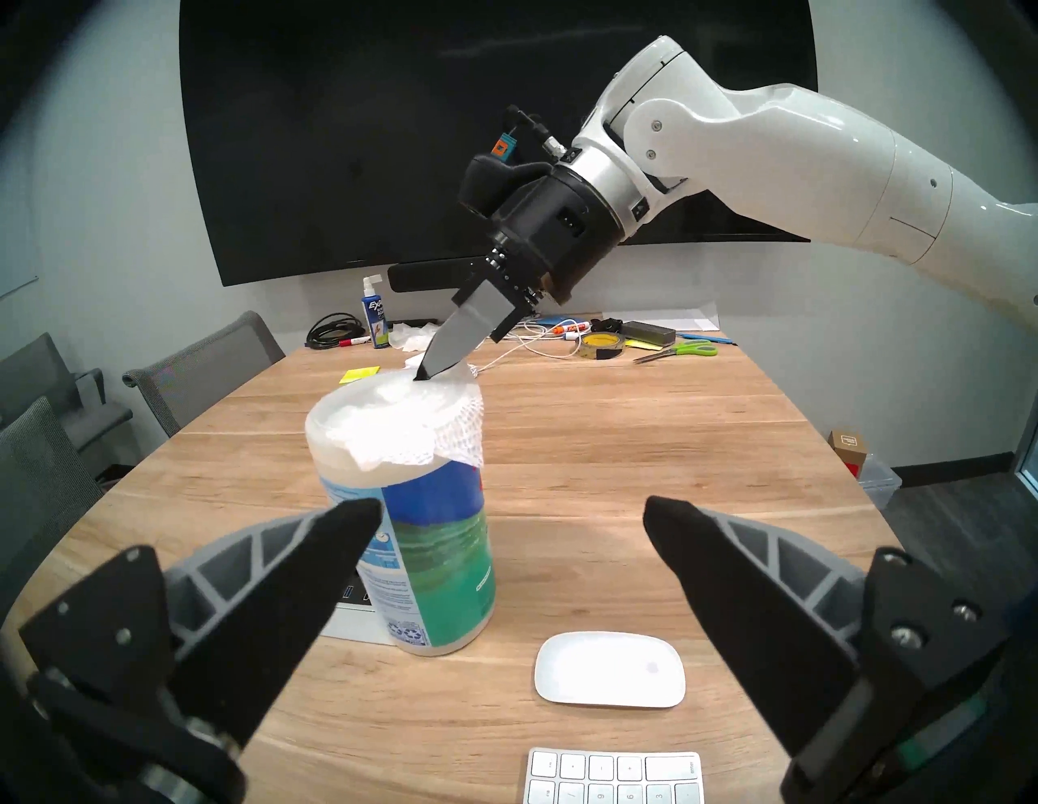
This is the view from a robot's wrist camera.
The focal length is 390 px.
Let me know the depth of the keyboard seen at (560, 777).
I'd estimate 0.213 m.

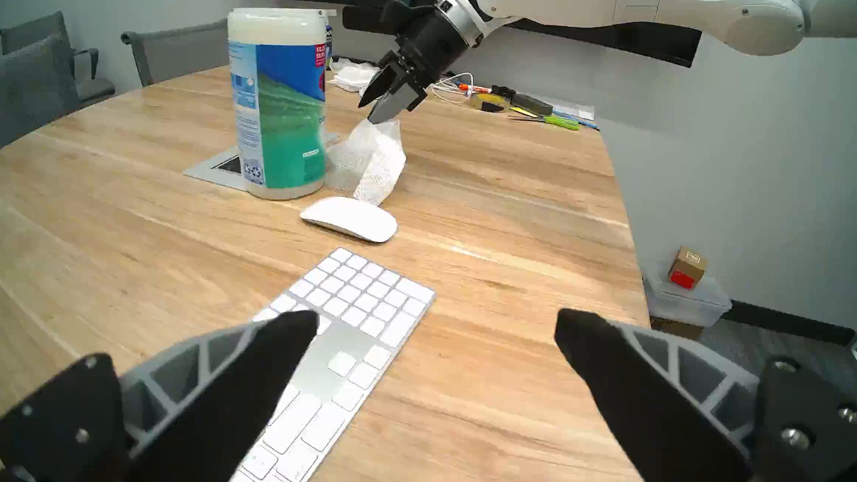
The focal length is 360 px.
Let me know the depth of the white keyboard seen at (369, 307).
I'd estimate 0.306 m.

